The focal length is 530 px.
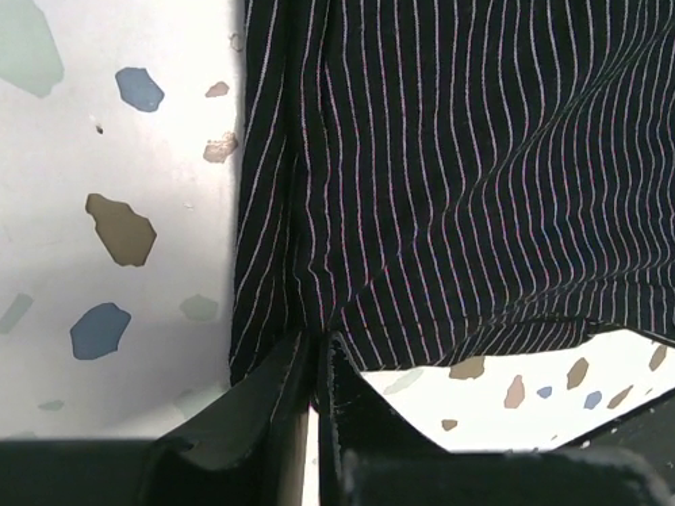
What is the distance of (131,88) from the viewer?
0.343 feet

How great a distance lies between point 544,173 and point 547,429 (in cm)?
14.6

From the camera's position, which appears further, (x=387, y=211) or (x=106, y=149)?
(x=387, y=211)

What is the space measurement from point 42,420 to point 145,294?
0.130 feet

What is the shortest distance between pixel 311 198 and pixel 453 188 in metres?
0.045

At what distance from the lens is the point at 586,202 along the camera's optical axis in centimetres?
18.0

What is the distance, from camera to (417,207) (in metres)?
0.149

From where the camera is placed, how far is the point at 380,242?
148 mm

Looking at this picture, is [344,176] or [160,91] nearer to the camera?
[160,91]

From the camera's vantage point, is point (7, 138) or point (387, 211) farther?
point (387, 211)

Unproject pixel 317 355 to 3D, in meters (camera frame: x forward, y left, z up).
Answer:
(0.123, 0.005, -0.024)

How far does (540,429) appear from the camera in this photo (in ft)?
0.823

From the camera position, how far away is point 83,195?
10.9 centimetres

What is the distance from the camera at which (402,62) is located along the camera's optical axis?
130mm

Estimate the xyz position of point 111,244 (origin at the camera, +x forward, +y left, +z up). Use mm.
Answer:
(116, 50, 2)

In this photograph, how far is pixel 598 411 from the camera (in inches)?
10.81

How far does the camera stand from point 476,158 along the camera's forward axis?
15.1 centimetres

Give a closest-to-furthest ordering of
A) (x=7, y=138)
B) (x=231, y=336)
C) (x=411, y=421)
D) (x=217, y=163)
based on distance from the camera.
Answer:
1. (x=7, y=138)
2. (x=217, y=163)
3. (x=231, y=336)
4. (x=411, y=421)

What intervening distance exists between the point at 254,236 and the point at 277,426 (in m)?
0.060

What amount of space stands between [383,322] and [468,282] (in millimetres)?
31

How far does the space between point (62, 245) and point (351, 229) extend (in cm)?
6.9

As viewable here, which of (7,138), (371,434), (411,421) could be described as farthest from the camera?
(411,421)

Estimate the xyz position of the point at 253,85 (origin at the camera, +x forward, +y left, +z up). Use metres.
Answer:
(0.115, 0.018, 0.036)
